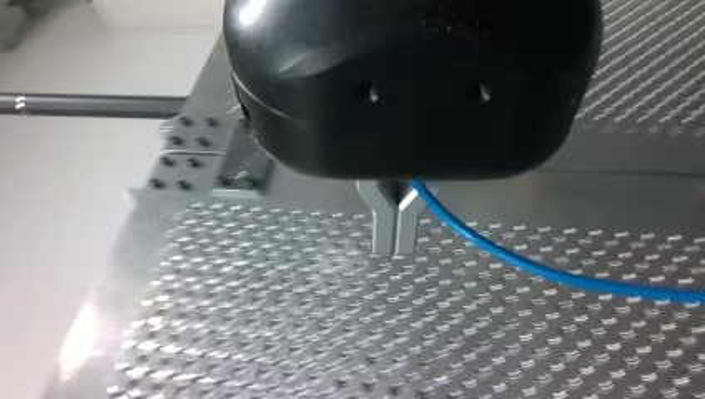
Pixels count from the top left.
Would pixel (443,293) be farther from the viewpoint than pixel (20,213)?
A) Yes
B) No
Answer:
B
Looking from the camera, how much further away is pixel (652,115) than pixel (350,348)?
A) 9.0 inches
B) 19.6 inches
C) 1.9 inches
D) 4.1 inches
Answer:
D
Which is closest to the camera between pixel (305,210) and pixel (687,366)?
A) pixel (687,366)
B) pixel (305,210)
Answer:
A
